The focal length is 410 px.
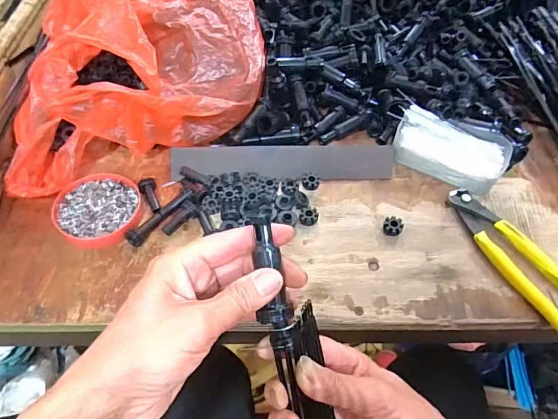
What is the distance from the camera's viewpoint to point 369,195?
0.447 meters

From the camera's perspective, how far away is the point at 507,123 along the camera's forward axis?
1.598 feet

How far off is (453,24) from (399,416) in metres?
0.544

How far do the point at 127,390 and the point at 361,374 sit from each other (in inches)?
6.23

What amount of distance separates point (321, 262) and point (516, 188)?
24.9 cm

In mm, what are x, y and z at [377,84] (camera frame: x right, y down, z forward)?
(121, -155, 512)

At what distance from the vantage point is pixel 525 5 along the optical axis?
0.605m

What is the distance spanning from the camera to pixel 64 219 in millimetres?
396

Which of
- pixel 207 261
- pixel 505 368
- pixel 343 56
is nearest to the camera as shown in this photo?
pixel 207 261

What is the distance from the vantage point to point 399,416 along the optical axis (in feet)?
0.820

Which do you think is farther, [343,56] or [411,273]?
[343,56]

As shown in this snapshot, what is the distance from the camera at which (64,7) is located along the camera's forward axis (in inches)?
17.77

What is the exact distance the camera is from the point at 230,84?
45.8 centimetres

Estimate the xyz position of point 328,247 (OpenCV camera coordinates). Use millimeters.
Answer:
(48, 37, 405)

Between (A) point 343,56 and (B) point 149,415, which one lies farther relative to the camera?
(A) point 343,56

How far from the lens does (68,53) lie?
440 mm

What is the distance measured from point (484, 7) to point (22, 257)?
67.4 cm

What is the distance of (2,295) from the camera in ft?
1.170

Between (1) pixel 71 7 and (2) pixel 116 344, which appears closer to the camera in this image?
(2) pixel 116 344

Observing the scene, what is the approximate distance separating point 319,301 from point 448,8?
1.602ft

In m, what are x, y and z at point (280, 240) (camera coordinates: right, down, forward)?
(0.001, 0.020, 0.269)

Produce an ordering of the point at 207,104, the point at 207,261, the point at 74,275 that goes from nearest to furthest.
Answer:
the point at 207,261
the point at 74,275
the point at 207,104

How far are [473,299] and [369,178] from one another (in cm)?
16.2
